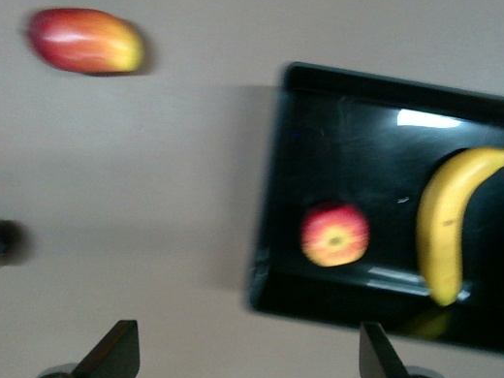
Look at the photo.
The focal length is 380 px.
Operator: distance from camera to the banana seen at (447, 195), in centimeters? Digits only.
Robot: 40.5
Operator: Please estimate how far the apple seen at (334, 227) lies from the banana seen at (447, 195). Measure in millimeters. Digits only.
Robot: 130
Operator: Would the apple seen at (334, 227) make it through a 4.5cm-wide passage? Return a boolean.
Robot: false
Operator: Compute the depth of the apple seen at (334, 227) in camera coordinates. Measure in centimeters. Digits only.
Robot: 38.8
